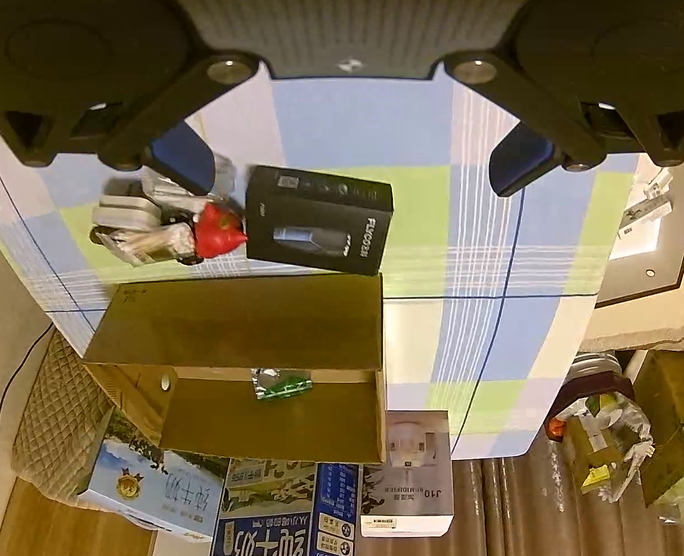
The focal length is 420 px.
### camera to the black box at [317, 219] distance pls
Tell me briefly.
I'd say 36.1 centimetres.

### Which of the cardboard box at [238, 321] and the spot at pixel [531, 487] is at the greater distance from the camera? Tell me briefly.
The spot at pixel [531, 487], I'd say.

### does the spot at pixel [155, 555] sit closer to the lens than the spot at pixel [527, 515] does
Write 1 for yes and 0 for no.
1

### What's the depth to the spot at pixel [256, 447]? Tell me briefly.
Roughly 53.2 centimetres.

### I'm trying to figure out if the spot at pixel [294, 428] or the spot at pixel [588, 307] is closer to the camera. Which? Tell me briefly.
The spot at pixel [588, 307] is nearer the lens.

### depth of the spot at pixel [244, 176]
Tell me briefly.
Estimated at 38.6 centimetres.

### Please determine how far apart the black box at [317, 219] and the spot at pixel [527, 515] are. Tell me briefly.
Estimated: 161.1 centimetres.

